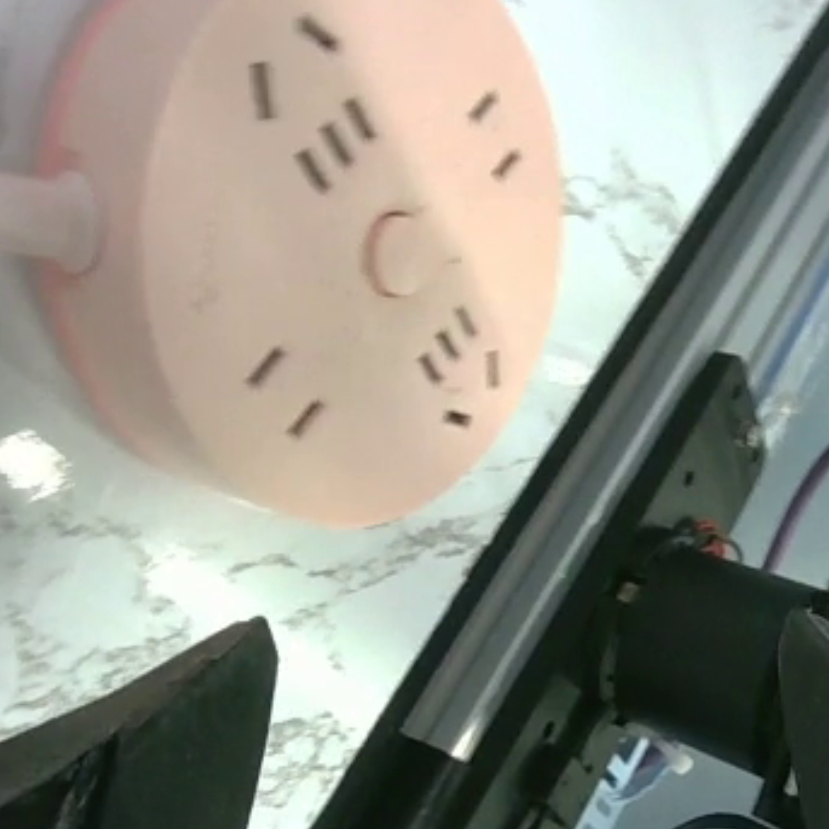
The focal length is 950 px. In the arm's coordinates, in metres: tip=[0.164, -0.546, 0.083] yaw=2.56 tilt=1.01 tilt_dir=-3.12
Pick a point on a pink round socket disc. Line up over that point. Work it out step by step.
Pink round socket disc: at (308, 126)
Where the gripper would land: (235, 531)
Gap right in the picture: about 0.000 m
Gap up in the picture: about 0.075 m
Picture right, in the arm's axes = (cos(yaw), sin(yaw)) = (cos(2.56), sin(2.56)) = (-0.836, 0.549)
Picture up, in the arm's axes = (-sin(yaw), cos(yaw)) = (-0.549, -0.836)
Move = gap right * picture right + gap up * picture up = 0.000 * (-0.836, 0.549) + 0.075 * (-0.549, -0.836) = (-0.041, -0.063) m
Goal = tip + move = (0.164, -0.546) + (-0.041, -0.063) = (0.123, -0.609) m
Length of the move = sqrt((-0.041)^2 + (-0.063)^2) = 0.075 m
Lined up before moving (within 0.02 m)? 0.075 >= 0.02, so no
